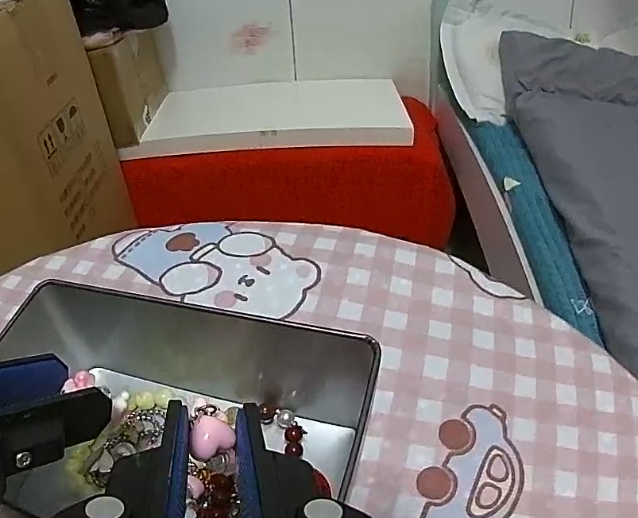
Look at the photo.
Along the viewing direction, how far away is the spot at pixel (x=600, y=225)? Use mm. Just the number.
659
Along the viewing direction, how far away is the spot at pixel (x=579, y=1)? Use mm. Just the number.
1087
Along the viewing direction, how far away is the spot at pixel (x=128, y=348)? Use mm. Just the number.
204
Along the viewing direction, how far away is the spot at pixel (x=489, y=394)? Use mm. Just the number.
221
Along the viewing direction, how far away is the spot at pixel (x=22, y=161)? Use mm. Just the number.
652
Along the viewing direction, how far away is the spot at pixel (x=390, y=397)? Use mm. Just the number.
220
